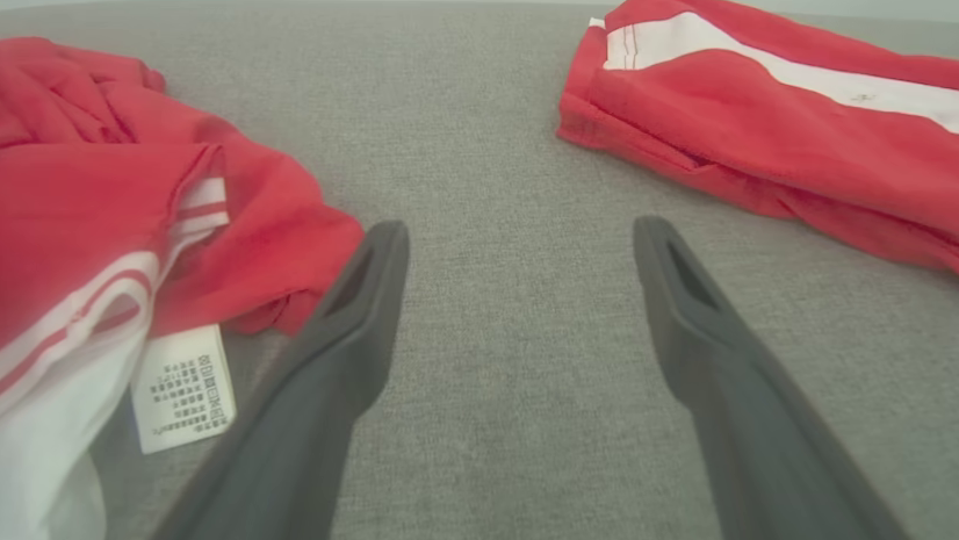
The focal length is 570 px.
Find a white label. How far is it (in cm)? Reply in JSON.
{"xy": [184, 384], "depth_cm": 16.1}
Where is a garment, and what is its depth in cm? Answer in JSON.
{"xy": [916, 137], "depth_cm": 26.9}
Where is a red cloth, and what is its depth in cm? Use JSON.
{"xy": [7, 178], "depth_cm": 15.9}
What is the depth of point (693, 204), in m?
0.253
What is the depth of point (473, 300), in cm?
20.5
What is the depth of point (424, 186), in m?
0.244
